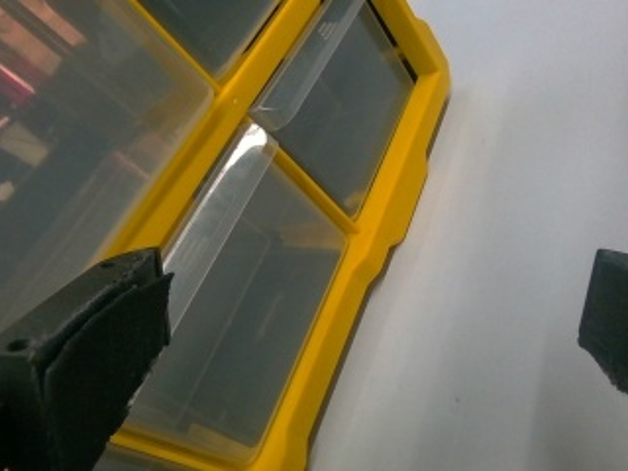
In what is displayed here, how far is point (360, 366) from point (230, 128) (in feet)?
0.401

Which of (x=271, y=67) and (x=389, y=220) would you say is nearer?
(x=271, y=67)

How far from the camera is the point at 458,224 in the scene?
21.3cm

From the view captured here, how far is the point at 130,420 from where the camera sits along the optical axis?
13.9 cm

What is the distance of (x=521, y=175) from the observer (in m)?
0.205

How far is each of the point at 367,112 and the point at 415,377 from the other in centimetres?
14.1

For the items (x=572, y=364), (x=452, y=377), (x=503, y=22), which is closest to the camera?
(x=572, y=364)

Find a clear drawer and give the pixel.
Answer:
(244, 324)

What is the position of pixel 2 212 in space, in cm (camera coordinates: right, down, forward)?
(-8.6, -0.6, 12.0)

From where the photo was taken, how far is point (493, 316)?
6.80 inches

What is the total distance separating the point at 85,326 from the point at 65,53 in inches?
4.10

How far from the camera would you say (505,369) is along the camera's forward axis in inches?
6.21

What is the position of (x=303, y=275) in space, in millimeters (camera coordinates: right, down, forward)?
(-5, 18, 196)

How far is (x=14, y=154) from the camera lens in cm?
12.2

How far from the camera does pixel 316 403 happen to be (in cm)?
18.7

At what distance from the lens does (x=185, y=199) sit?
0.152 metres

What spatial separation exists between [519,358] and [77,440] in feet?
0.483

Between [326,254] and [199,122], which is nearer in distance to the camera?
[199,122]
